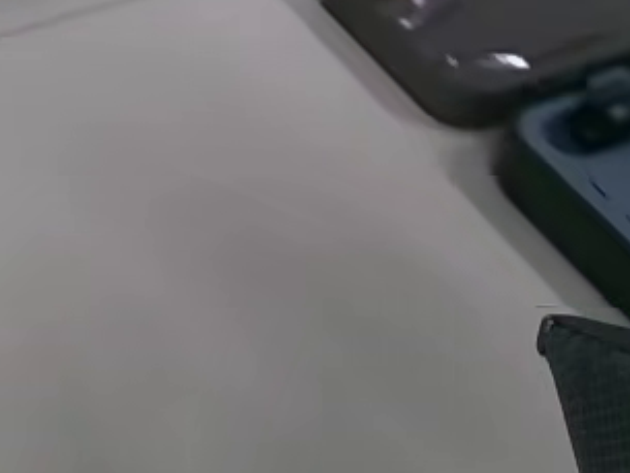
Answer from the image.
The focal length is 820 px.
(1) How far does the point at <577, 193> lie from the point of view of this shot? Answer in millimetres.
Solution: The depth is 212 millimetres.
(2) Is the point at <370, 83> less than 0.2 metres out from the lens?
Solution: no
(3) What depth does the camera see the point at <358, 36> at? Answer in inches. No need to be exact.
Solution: Somewhere near 10 inches.
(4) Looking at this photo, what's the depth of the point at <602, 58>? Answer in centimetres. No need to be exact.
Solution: 25 centimetres.
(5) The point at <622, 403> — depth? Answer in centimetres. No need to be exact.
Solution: Depth: 9 centimetres.
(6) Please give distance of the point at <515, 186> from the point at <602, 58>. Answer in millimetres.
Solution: About 51 millimetres, straight-line.
